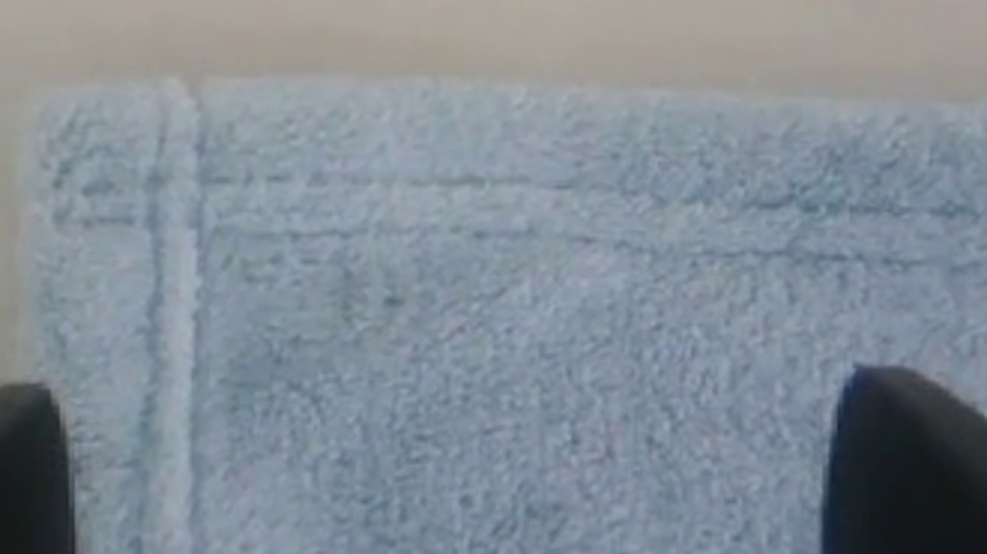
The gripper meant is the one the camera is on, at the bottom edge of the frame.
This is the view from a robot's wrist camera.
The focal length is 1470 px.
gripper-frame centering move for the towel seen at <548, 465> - right: 11 mm, down: 37 mm
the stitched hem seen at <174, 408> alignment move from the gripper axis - left: 39 mm, down: 28 mm
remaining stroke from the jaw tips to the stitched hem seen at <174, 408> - 72 mm
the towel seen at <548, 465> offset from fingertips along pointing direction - 71 mm
